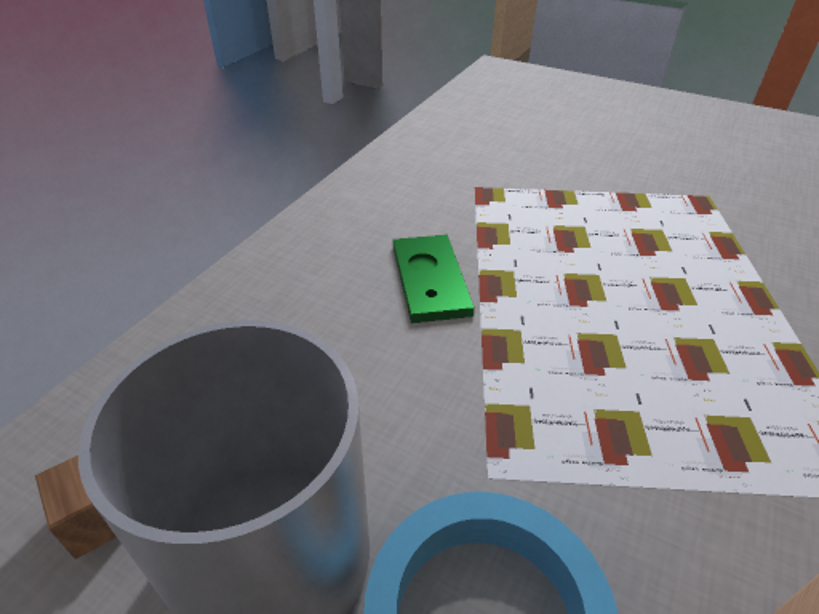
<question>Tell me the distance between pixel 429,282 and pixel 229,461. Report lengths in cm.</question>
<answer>about 18.7 centimeters</answer>
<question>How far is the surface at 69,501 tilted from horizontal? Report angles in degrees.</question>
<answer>about 0 degrees</answer>
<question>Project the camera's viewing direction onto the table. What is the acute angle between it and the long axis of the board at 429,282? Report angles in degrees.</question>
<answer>about 10 degrees</answer>
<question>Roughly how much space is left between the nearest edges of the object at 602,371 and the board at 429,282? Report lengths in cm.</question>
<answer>about 0.5 centimeters</answer>
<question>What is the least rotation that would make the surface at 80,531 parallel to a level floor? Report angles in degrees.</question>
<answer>about 90 degrees</answer>
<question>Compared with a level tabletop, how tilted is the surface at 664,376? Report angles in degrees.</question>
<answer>about 0 degrees</answer>
